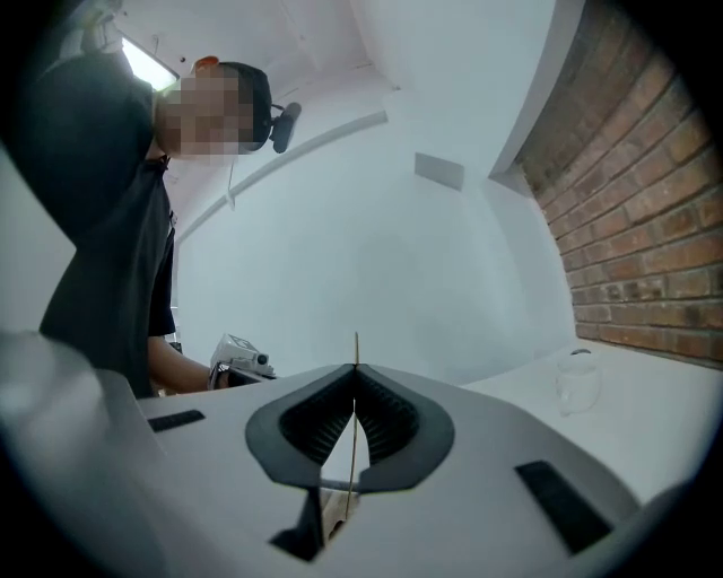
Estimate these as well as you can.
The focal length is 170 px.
Am I right that the spot at pixel (423, 324) is closer to the camera than the spot at pixel (364, 178), or not? True or false?
true
Answer this for the image: the spot at pixel (427, 235) closer to the camera than the spot at pixel (205, 276)? True or false?
true
Is the spot at pixel (485, 186) nearer the camera than the spot at pixel (238, 278), or is it the reverse? Reply in plain English.
It's the spot at pixel (485, 186).
What's the camera depth reading for the spot at pixel (485, 218)? Reply in plain English.
Roughly 0.559 metres.
